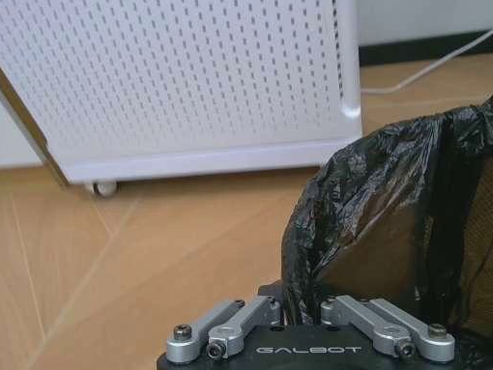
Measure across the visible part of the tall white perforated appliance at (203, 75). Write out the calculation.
Physical size ≈ 57.8 cm
Edges: (6, 75), (358, 75)
Size in the image = 358 - 6 = 352 px
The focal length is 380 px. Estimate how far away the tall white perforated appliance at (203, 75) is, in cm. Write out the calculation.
Distance from the camera = focal length * physical size / size in the image = 380 * 57.8 / 352 = 62.4 cm
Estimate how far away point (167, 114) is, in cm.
63.3
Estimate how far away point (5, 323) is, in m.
0.56
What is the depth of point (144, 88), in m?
0.61
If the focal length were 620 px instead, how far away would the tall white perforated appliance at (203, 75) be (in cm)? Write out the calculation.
Distance from the camera = focal length * physical size / size in the image = 620 * 57.8 / 352 = 101.8 cm
